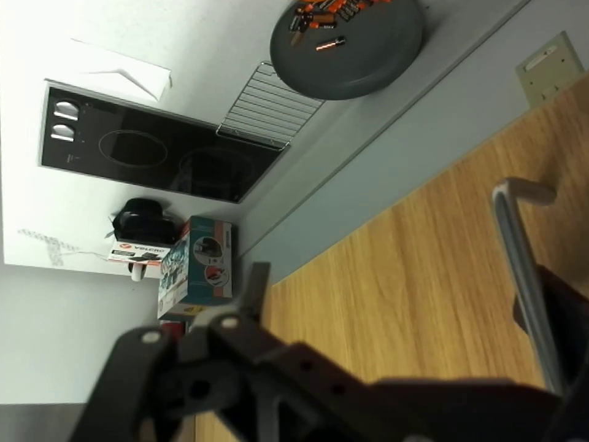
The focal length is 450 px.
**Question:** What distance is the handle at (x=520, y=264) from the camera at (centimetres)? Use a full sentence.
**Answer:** The handle at (x=520, y=264) appears at a camera distance of 13.9 cm.

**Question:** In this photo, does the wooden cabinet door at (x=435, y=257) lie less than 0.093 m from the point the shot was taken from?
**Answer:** no

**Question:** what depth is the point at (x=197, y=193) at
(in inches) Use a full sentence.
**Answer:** In camera coordinates, the point at (x=197, y=193) has a depth of 47.5 in.

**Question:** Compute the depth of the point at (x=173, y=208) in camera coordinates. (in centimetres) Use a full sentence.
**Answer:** From where the picture was taken, the point at (x=173, y=208) is about 127.8 cm away.

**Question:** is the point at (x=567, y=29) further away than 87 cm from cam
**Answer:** no

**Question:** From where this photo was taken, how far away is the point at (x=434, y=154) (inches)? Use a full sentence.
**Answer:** In this image, the depth of the point at (x=434, y=154) is roughly 28.9 in.

